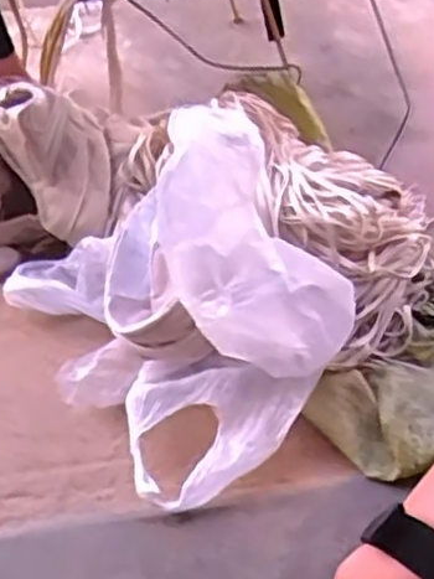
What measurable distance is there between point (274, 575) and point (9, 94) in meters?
0.683

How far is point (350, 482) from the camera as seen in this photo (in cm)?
93.4

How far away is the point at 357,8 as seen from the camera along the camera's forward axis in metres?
1.597

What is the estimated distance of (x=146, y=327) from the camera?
3.260 ft

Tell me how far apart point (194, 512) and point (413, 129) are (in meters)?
0.804

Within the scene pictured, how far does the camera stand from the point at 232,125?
862mm

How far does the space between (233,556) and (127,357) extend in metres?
0.284

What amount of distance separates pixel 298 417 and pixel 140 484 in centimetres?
20.1

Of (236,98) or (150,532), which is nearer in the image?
(150,532)

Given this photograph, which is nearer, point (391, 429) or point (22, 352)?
point (391, 429)

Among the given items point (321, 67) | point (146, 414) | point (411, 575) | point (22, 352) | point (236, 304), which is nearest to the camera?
point (411, 575)

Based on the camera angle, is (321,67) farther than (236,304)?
Yes

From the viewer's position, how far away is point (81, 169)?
1.107 m

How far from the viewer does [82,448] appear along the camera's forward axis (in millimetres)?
993

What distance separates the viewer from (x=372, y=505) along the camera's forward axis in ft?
2.999

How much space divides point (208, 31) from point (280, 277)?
0.819 metres

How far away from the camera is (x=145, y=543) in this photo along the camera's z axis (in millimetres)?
902

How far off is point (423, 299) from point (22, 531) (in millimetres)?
561

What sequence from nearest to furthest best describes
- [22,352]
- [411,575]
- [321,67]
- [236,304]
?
[411,575]
[236,304]
[22,352]
[321,67]

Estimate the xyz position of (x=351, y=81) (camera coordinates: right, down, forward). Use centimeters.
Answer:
(24.9, -38.3, 150.8)

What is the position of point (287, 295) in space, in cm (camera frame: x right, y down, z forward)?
(7.6, 0.7, 87.5)

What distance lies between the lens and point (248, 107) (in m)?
1.107

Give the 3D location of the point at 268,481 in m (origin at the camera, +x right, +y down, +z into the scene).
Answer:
(0.060, 0.224, 0.944)
